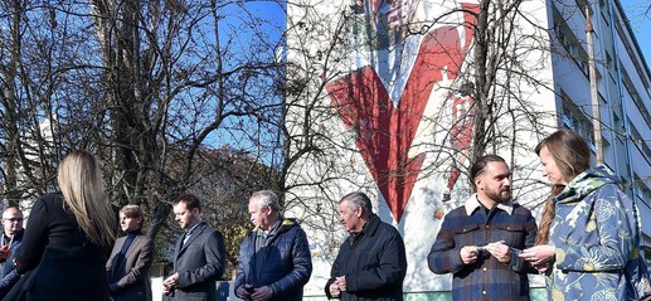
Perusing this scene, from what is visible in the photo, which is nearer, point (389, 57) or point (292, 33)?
point (292, 33)

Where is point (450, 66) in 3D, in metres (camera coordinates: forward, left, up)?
(16.45, -3.08, 2.09)

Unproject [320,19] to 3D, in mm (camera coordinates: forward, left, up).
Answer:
(16176, 125, 3200)

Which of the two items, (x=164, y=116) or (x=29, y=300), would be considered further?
(x=164, y=116)

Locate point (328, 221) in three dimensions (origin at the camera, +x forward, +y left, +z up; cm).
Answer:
(1534, -6, -163)

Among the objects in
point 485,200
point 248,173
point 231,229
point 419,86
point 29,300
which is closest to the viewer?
point 29,300

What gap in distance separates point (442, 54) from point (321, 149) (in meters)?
4.64

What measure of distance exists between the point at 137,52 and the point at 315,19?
831 centimetres

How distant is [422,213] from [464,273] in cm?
1379

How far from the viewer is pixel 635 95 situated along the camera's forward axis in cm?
3664

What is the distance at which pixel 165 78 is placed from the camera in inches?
371

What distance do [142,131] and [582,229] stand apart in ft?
23.2

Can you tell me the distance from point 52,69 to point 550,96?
11264 millimetres

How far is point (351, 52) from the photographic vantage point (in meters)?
18.4

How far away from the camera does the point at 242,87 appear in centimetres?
978

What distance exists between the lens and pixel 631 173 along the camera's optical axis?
26191mm

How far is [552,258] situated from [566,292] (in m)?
0.21

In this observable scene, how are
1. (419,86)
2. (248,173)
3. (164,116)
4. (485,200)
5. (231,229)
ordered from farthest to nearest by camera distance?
1. (419,86)
2. (231,229)
3. (248,173)
4. (164,116)
5. (485,200)

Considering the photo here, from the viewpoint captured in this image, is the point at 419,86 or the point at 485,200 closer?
the point at 485,200

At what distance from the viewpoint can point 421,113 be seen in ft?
58.8

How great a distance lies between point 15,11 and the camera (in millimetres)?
7968

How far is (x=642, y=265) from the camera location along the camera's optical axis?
10.8ft

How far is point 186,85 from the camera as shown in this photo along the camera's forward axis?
9117 mm
